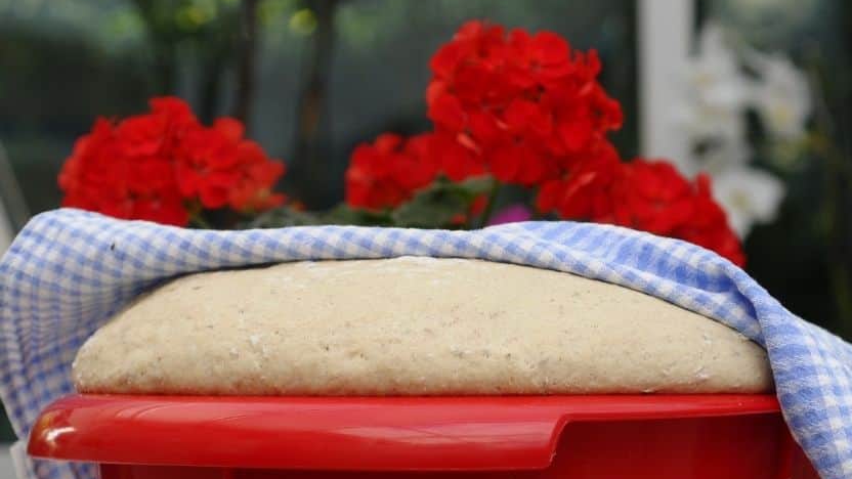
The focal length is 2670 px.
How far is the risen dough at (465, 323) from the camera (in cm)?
91.6
